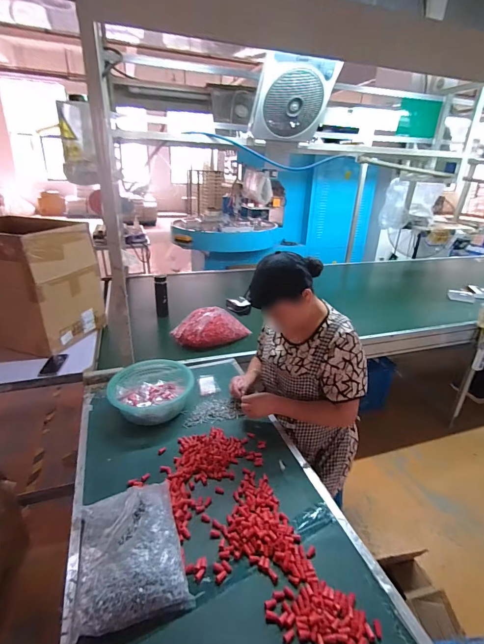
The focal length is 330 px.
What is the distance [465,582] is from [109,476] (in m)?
1.549

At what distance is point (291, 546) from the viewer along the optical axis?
715 mm

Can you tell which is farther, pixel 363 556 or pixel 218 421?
pixel 218 421

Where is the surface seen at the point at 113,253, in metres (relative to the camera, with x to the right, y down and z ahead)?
(-0.437, -0.232, 1.112)

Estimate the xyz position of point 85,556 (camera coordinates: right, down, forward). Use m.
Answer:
(-0.327, 0.490, 0.684)

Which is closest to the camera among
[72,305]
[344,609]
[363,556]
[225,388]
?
[344,609]

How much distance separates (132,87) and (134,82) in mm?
38

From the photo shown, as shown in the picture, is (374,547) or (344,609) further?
(374,547)

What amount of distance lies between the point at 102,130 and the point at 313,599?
126.7 cm

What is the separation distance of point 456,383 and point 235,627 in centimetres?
207.1

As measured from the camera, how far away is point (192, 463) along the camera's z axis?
2.986 ft

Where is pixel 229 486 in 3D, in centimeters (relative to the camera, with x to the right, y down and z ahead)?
(-3.1, 43.1, 85.7)

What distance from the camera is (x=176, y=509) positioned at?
78.6 cm

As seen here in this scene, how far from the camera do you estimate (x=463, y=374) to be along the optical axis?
2.052 metres

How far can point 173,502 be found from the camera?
80.5cm

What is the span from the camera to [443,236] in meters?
2.476

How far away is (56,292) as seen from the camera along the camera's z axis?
1373 millimetres

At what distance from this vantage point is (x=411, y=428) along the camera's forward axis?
226.2 centimetres

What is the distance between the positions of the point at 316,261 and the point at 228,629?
91.0 centimetres

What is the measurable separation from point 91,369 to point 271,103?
52.43 inches

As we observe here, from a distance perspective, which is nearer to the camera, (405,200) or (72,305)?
(72,305)

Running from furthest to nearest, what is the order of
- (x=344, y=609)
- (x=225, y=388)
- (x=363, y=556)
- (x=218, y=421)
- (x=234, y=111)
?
(x=234, y=111)
(x=225, y=388)
(x=218, y=421)
(x=363, y=556)
(x=344, y=609)

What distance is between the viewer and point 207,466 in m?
0.901
